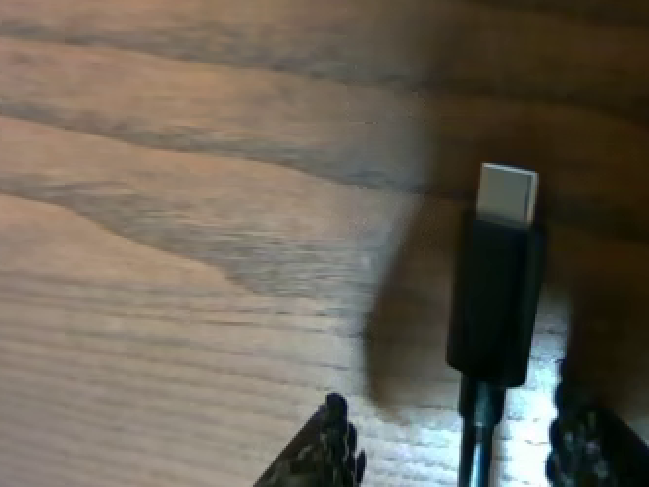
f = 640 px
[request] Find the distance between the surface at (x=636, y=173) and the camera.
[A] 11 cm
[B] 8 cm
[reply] B
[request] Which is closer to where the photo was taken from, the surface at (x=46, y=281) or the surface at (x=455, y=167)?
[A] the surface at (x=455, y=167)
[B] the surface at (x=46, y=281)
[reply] A
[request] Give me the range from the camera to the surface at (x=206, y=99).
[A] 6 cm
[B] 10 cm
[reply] B
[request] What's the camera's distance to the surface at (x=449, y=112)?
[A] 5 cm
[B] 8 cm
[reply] B
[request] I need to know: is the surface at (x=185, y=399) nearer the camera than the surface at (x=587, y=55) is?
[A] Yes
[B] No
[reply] B
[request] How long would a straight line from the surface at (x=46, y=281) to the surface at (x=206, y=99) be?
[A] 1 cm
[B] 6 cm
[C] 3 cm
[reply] B
